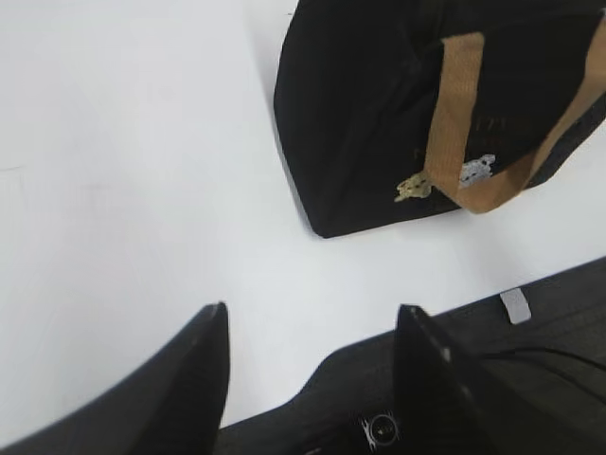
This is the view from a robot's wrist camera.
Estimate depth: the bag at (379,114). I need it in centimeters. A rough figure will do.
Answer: 28
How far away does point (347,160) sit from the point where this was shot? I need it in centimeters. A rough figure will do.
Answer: 31
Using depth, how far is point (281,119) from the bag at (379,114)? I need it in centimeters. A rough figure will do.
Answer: 15
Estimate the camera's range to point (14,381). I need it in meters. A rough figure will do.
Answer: 0.33
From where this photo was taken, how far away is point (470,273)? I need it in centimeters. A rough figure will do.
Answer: 40
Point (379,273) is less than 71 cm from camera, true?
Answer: yep
